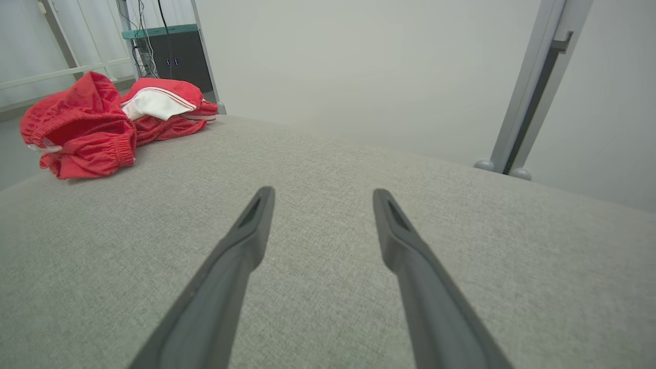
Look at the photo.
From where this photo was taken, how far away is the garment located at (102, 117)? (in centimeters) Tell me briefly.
Looking through the camera, the garment located at (102, 117) is about 33.2 centimeters away.
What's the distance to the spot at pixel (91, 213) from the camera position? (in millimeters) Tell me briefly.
The z-distance from the camera to the spot at pixel (91, 213) is 249 millimeters.
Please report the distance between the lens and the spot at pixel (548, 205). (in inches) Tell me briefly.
The depth of the spot at pixel (548, 205) is 9.6 inches.
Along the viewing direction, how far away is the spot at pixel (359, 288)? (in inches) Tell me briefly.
Seen from the camera, the spot at pixel (359, 288) lies at a depth of 6.6 inches.
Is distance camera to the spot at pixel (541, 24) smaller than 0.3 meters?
no
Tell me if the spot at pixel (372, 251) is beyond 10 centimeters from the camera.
yes
